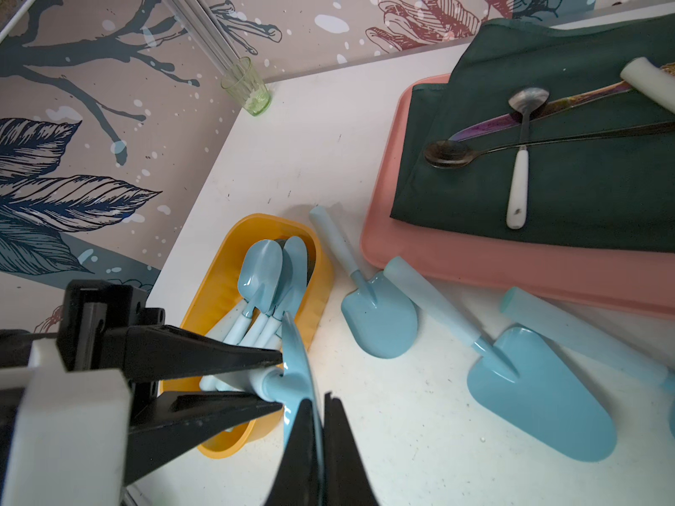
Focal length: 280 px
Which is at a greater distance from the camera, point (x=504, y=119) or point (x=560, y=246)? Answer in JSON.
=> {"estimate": "point (x=504, y=119)"}
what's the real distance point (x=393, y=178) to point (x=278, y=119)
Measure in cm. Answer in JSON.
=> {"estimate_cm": 29.8}
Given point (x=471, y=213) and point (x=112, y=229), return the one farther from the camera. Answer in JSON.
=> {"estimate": "point (x=112, y=229)"}
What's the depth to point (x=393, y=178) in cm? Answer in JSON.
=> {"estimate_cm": 37.7}
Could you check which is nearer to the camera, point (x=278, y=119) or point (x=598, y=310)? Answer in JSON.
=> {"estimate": "point (x=598, y=310)"}
